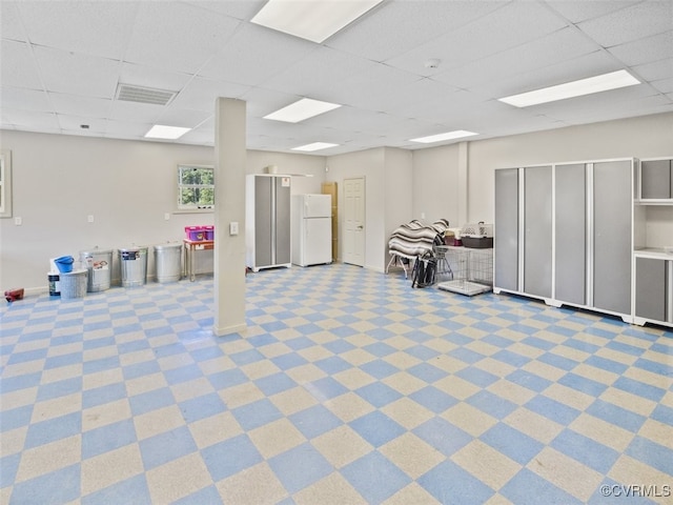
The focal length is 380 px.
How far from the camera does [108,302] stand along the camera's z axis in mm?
5383

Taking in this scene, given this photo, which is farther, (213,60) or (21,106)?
(21,106)

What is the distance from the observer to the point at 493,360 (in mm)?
3379

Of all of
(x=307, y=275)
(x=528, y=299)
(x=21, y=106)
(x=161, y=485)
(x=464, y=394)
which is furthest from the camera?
(x=307, y=275)

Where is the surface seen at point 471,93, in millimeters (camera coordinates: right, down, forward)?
(1404, -1655, 3902)

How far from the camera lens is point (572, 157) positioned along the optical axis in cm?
555

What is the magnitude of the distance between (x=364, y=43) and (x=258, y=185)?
212 inches

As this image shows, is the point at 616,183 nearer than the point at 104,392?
No

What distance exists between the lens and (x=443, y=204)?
24.6 feet

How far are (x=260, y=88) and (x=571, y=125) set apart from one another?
4.55 metres

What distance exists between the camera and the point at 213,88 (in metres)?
3.71

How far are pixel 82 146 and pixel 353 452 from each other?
668cm

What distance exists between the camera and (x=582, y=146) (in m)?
5.46

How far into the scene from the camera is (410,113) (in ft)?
15.6

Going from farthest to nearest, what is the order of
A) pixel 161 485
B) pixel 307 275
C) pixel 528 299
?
pixel 307 275, pixel 528 299, pixel 161 485

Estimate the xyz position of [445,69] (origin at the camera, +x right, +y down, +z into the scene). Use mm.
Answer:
(939, -1574, 3240)

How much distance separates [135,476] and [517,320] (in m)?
4.15

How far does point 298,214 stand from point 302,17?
6.16 metres

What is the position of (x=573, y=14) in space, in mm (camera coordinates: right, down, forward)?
(1463, -1469, 2316)

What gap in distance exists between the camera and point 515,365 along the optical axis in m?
3.27

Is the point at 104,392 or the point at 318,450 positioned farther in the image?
the point at 104,392

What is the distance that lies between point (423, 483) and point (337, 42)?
283cm

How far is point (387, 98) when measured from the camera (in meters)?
4.11
